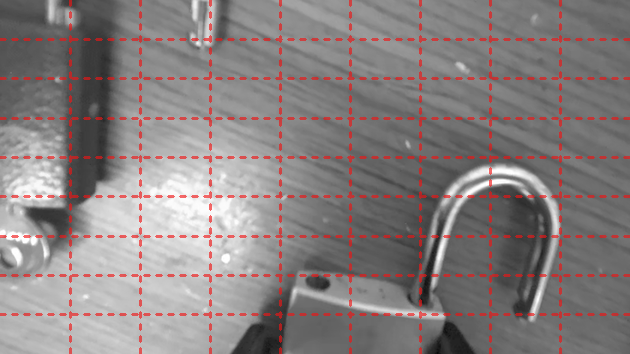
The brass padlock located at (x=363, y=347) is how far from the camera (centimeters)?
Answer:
8.6 cm
